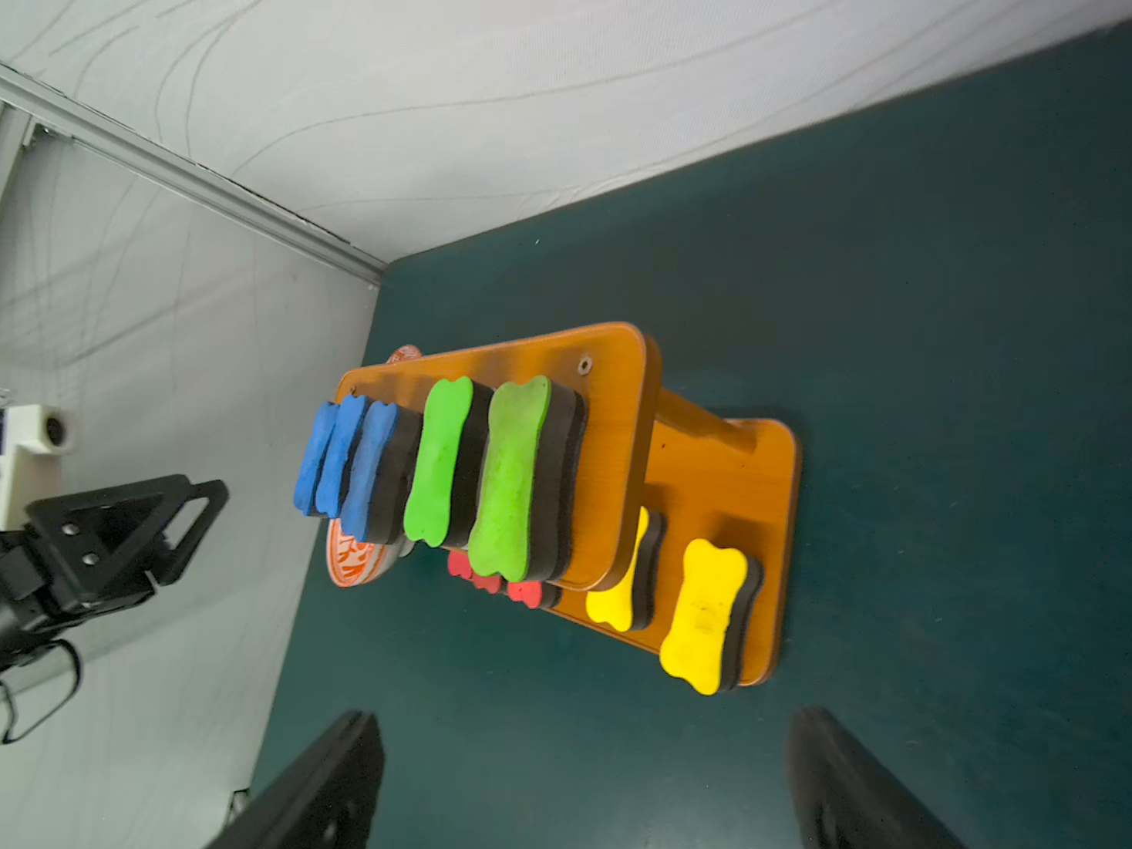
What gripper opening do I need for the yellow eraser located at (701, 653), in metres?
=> About 0.036m
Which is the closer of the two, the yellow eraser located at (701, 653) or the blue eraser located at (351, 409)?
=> The yellow eraser
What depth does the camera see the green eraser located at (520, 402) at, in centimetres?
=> About 20.4cm
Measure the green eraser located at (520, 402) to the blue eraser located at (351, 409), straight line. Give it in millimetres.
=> About 160mm
